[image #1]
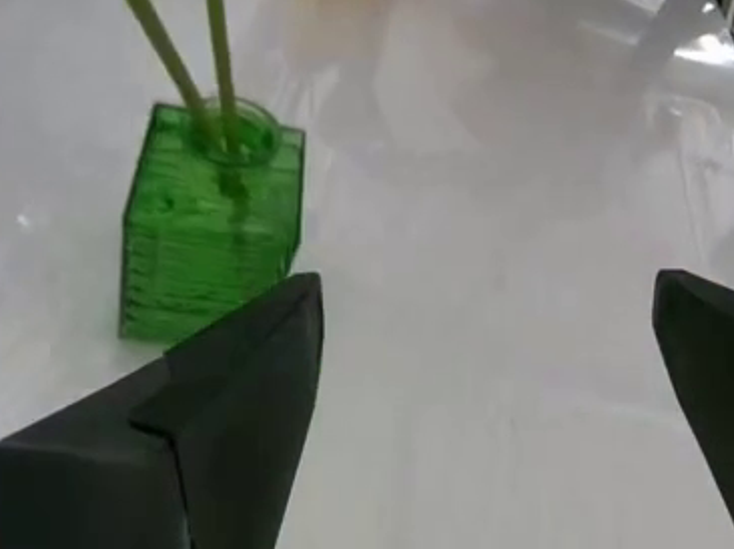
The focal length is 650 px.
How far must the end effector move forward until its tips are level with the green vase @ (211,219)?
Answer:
Around 0.081 m.
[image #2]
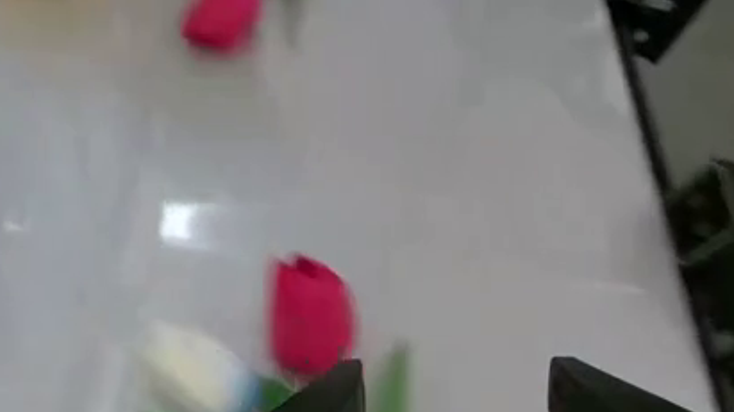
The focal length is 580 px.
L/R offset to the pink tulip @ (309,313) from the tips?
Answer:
0.044 m left.
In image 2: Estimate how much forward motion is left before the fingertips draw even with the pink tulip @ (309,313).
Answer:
Around 0.105 m.
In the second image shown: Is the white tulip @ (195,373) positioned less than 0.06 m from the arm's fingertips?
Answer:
No.
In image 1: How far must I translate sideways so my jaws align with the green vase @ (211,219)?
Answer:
0.073 m left.
